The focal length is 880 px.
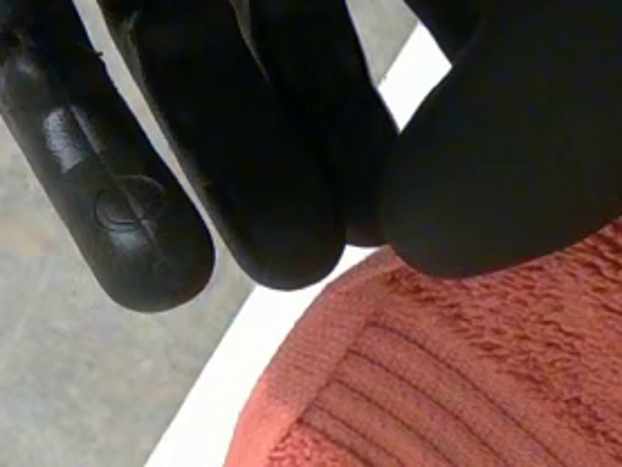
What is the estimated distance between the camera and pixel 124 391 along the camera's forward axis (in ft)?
1.992

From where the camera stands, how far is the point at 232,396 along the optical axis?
527 mm

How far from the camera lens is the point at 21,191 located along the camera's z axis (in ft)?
1.893

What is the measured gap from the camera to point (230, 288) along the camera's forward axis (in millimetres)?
617

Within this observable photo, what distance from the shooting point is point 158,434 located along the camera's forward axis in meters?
0.615

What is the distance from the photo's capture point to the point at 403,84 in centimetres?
58.4

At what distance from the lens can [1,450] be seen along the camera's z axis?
0.590 meters

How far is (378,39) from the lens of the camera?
626mm

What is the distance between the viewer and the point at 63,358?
1.951 ft
